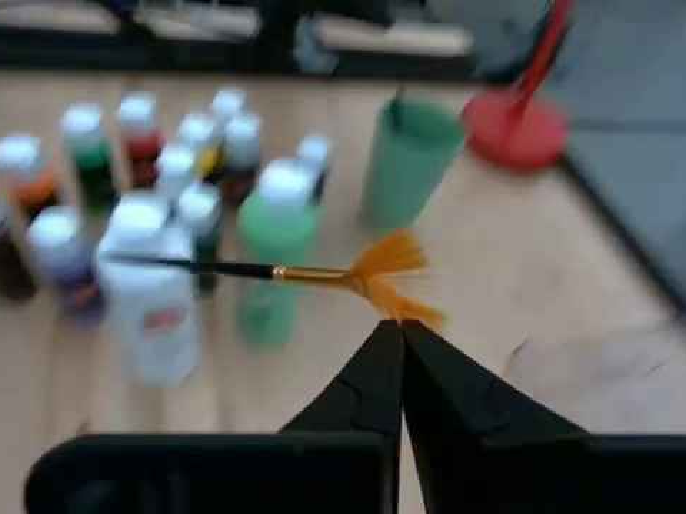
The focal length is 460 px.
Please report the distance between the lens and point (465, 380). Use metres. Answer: 0.072 m
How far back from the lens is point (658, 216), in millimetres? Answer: 2121 mm
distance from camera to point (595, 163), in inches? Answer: 90.3 in
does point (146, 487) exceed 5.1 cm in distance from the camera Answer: no
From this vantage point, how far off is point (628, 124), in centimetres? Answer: 263.1 cm
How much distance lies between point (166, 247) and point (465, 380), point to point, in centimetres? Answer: 21.4 cm
